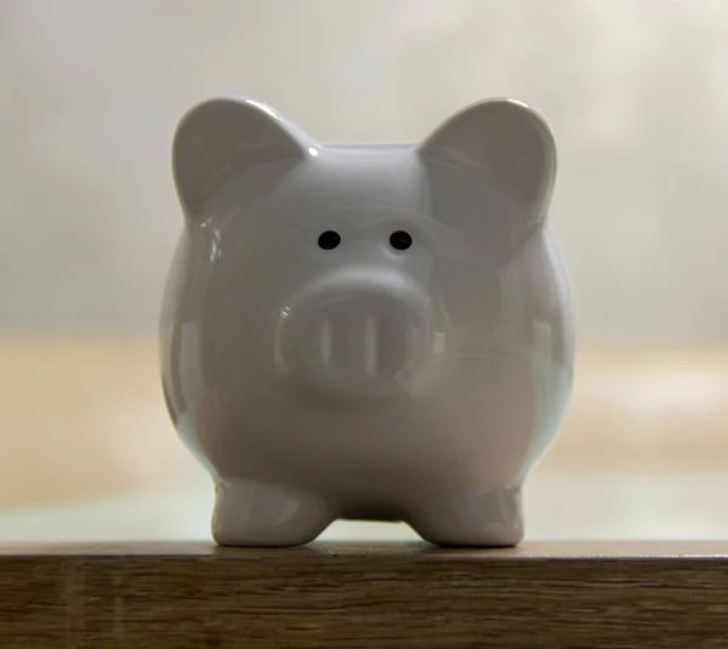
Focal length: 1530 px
**Please work out how wide the piggy bank at (368, 324) is.
A) 205 millimeters
B) 100 millimeters**
B)

